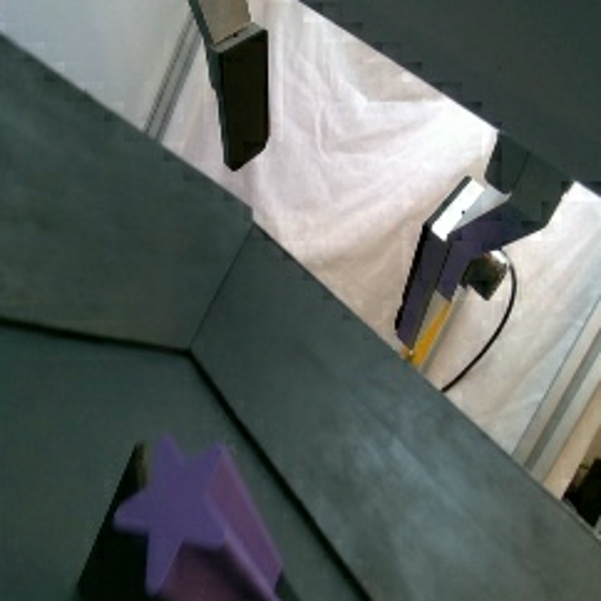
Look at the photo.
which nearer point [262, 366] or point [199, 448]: point [199, 448]
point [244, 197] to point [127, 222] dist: 325 mm
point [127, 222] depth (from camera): 455 mm
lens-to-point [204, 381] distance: 498 mm
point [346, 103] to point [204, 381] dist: 471 mm
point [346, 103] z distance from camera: 727 mm
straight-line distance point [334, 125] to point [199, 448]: 519 mm
